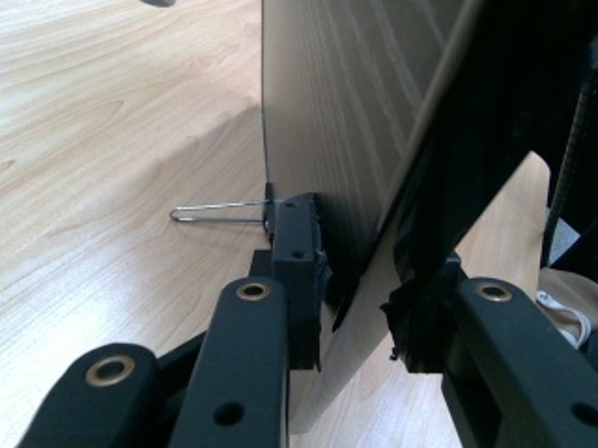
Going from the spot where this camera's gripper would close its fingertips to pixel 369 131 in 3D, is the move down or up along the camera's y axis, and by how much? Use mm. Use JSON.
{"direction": "up", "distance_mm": 24}

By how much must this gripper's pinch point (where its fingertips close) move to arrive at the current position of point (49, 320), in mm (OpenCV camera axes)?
(-151, 47, 114)

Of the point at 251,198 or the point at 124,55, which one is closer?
the point at 251,198

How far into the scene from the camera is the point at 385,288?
0.079 m

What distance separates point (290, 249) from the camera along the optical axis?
89mm

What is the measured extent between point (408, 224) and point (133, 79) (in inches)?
13.86

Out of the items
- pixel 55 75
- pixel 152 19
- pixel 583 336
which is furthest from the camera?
pixel 152 19

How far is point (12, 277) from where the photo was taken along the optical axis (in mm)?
230

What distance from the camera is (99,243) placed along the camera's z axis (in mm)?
261

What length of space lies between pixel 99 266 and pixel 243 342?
0.729 ft

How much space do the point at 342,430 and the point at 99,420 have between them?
0.775 ft

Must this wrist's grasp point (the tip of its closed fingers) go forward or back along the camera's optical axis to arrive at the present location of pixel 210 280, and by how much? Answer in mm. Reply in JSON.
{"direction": "forward", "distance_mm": 165}

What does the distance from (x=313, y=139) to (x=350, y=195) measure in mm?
62

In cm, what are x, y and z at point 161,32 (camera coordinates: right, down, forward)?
(-13.7, -19.1, 40.2)

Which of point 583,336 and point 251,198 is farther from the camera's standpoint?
point 583,336

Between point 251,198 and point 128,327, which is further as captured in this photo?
point 251,198

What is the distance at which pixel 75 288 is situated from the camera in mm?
241

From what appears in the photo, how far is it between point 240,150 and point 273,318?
0.301 metres

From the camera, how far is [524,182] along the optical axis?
52.6 cm

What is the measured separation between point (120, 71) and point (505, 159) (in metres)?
0.370

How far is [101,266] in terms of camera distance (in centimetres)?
25.3

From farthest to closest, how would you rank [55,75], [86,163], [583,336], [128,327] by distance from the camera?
[583,336]
[55,75]
[86,163]
[128,327]

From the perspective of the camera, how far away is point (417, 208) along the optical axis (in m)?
0.063

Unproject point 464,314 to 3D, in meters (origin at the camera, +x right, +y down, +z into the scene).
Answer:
(0.029, 0.016, 0.072)

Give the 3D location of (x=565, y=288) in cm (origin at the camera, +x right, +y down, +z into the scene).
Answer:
(28.8, 7.0, 43.1)

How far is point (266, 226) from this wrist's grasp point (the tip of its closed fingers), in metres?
0.201

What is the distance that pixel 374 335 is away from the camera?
0.096 m
